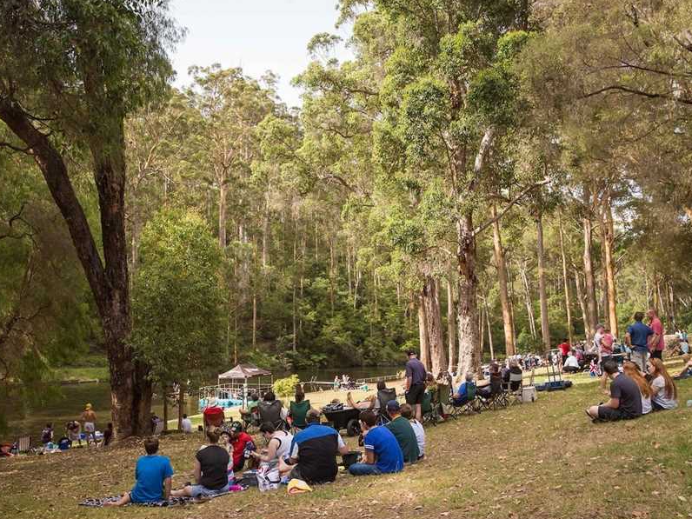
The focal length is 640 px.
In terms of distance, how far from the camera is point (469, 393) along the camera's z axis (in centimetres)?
1332

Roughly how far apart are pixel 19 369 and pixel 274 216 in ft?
140

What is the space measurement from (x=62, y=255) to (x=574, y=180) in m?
14.7

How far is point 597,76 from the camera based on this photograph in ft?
44.6

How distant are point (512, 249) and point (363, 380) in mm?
13064

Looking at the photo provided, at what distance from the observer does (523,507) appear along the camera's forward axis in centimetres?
557

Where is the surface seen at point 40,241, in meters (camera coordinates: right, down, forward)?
(-8.07, -0.48, 16.98)

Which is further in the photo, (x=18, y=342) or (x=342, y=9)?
(x=342, y=9)

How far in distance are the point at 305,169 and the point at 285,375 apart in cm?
2466

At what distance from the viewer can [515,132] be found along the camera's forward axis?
57.9 ft

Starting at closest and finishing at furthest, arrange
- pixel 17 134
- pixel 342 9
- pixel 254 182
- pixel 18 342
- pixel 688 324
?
pixel 17 134
pixel 18 342
pixel 342 9
pixel 254 182
pixel 688 324

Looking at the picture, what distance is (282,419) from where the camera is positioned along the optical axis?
36.0 feet

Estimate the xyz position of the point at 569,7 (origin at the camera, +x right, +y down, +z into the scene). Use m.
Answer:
(5.39, -6.07, 15.37)

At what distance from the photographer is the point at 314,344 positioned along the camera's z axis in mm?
55734

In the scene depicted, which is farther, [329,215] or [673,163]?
[329,215]

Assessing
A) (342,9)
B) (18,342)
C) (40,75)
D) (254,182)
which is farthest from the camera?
(254,182)

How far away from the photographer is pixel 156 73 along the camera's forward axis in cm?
1230

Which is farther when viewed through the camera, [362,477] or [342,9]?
[342,9]

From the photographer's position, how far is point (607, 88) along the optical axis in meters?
13.4

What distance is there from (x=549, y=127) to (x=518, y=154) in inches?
90.8

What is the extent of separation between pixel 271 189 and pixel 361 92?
20429 millimetres

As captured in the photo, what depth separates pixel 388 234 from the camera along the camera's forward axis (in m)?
19.1

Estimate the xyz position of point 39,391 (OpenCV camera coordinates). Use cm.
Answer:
(-910, 393, 1905)
